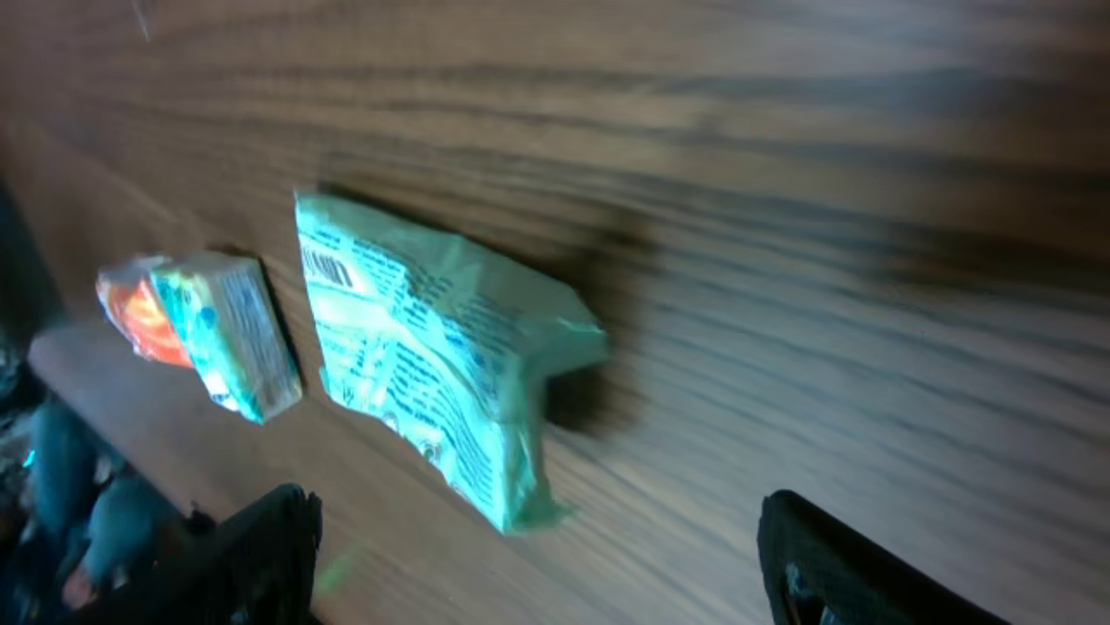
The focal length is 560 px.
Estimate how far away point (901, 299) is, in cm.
10.6
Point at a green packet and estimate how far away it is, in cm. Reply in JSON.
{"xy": [448, 327], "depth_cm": 13.7}
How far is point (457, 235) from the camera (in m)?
0.17
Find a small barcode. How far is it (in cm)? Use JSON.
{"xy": [321, 263], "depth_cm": 17.3}
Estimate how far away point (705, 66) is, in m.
0.11
